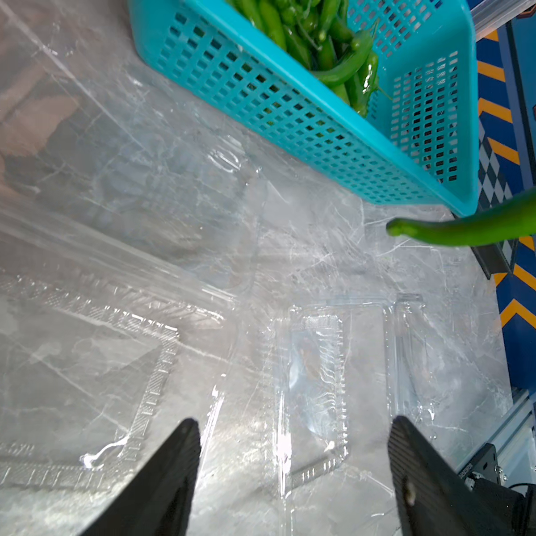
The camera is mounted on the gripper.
Relative to the gripper's current aim, how far over and up or down is the small green pepper @ 328,17? Roughly is fine. Answer in a sentence. I'd say 3 cm to the right and 15 cm up.
If the end effector should aim straight at the teal basket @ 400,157, what in-plane move is needed? Roughly is fine. Answer in a sentence. Jog 8 cm to the right and 5 cm up.
